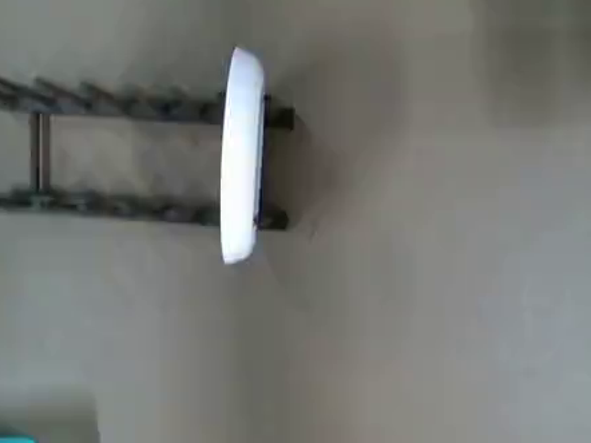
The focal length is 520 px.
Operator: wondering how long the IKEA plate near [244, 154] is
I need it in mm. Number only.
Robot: 163
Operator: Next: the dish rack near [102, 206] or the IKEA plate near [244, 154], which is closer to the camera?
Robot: IKEA plate
